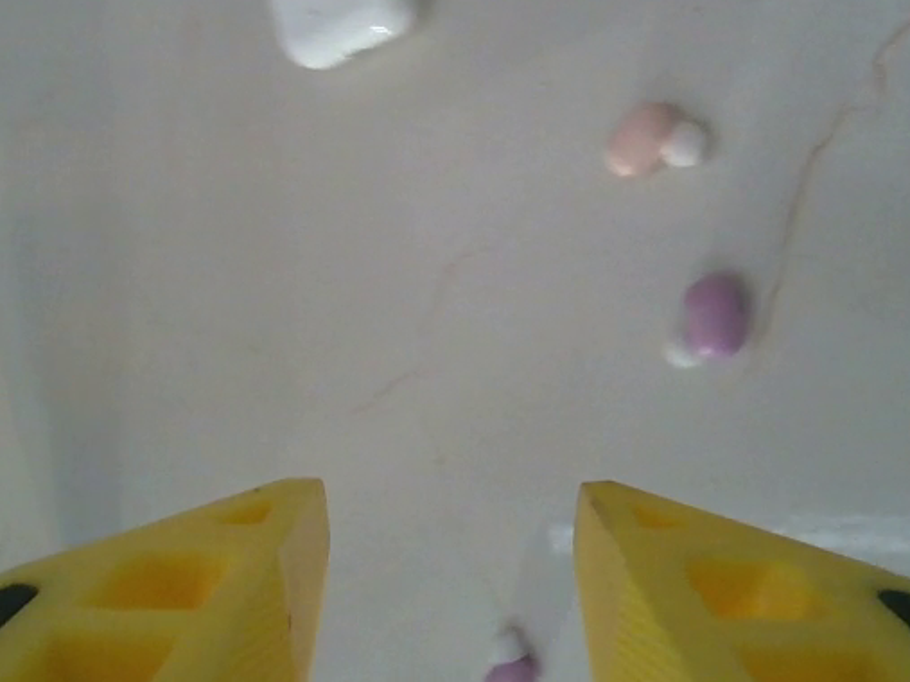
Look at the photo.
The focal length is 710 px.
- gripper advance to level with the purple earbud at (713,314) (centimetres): 9
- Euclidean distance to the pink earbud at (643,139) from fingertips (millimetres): 131
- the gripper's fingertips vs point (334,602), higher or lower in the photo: higher
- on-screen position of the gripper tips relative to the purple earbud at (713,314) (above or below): below
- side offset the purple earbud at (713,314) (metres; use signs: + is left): -0.07
